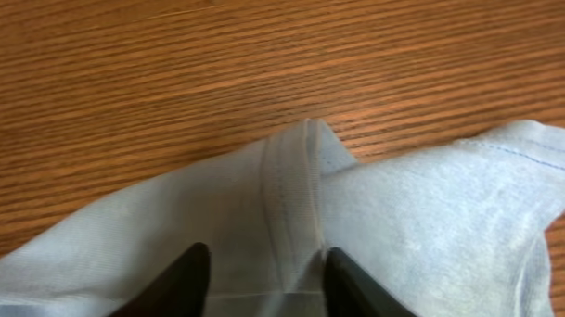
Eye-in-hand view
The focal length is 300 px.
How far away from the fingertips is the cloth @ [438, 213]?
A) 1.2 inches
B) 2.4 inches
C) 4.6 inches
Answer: B)
